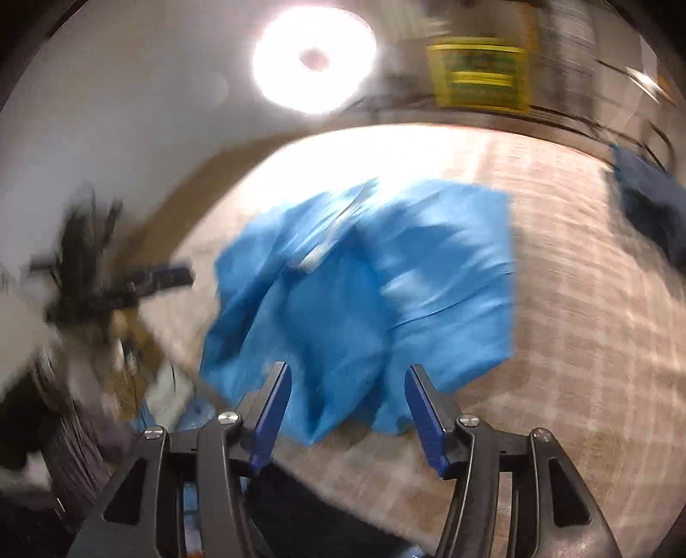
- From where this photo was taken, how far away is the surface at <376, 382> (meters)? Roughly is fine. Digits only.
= 0.20
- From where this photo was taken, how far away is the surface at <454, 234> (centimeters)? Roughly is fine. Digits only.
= 23
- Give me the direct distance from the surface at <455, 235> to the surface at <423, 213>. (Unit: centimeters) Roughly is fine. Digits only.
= 4
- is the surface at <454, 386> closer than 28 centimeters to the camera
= Yes.
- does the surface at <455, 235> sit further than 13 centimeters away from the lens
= Yes.
